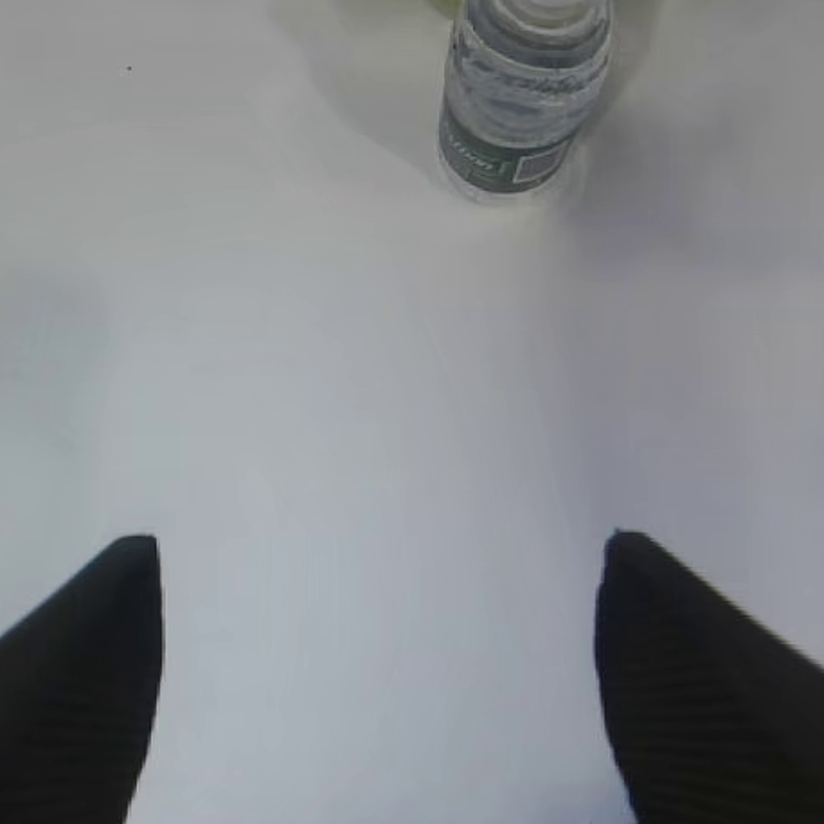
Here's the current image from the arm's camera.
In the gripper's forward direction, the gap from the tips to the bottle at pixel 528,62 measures 0.21 meters.
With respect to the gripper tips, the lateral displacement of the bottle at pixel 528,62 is 0.05 meters to the right.
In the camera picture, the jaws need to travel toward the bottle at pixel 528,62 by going up.
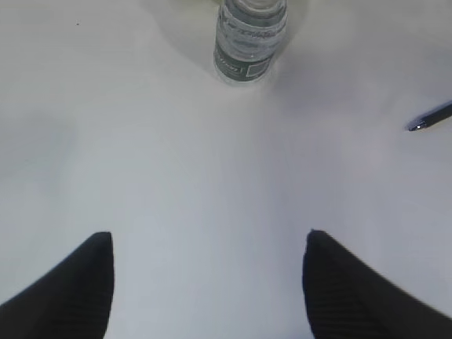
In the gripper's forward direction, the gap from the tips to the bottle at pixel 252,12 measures 0.21 meters.
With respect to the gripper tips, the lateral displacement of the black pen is 0.25 meters to the right.
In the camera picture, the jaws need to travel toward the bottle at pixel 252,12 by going up.
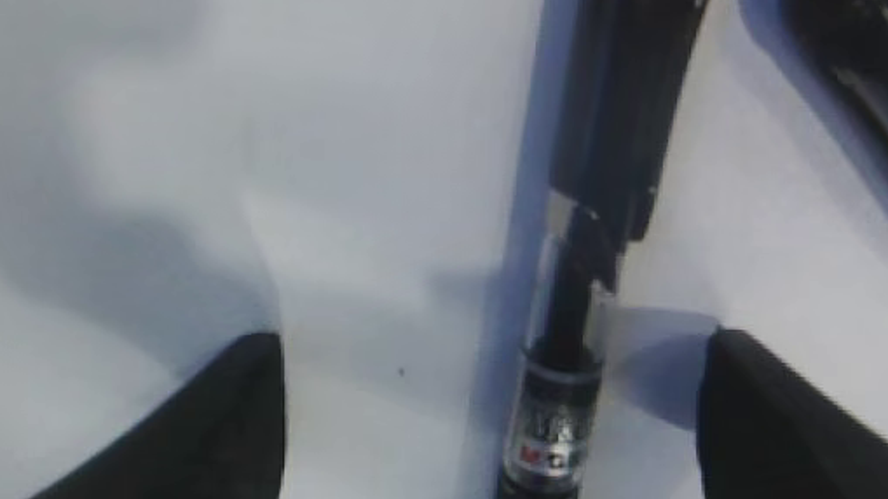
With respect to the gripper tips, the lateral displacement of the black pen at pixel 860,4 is 0.04 meters to the right.
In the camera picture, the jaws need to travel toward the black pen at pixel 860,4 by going up.
